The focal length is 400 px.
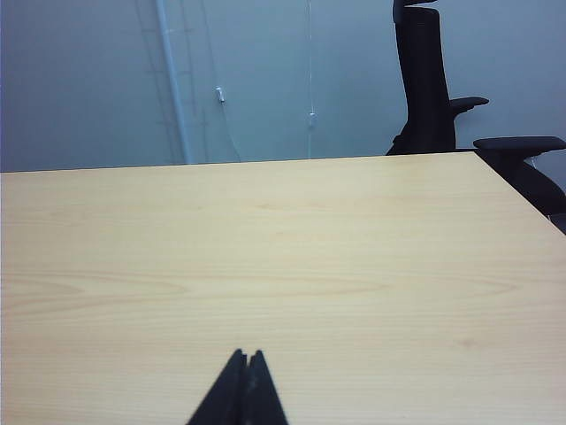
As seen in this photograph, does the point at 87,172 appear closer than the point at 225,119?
Yes

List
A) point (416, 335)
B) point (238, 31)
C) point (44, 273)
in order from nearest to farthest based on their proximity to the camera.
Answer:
point (416, 335) → point (44, 273) → point (238, 31)

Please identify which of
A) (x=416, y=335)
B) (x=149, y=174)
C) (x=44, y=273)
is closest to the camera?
(x=416, y=335)

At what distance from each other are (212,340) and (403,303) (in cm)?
17.1

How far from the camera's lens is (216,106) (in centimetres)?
189.1

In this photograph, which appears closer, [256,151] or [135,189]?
[135,189]

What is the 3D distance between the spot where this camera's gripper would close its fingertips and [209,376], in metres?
0.230

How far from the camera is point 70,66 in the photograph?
6.022ft

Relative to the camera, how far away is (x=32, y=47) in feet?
5.923

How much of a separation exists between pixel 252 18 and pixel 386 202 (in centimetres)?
145.1

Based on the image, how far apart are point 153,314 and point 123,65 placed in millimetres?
1754

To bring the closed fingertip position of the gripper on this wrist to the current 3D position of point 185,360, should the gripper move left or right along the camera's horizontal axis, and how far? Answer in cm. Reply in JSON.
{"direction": "left", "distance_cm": 7.2}

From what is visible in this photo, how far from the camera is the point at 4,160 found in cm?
204.0

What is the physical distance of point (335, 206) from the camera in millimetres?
550

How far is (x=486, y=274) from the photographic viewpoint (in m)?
0.396

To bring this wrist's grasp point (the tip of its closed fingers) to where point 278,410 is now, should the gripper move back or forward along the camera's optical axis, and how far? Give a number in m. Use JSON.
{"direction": "back", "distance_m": 0.017}

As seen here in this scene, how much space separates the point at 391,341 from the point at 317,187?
326 millimetres

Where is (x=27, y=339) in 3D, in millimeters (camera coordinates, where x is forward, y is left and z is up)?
(351, 227, -112)

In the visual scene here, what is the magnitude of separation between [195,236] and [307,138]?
58.77 inches

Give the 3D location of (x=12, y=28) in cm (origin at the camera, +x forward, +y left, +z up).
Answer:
(177.4, 122.0, 80.8)

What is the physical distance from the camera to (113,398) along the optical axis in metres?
0.290

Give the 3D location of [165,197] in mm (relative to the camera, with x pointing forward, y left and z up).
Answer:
(613, 186, 22)

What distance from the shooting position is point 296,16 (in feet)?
5.603

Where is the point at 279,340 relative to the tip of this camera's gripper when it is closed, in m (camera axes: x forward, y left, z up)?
(0.236, -0.002, -0.069)

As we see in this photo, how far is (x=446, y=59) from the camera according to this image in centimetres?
176.0

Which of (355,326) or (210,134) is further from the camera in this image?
(210,134)

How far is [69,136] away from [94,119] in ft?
0.531
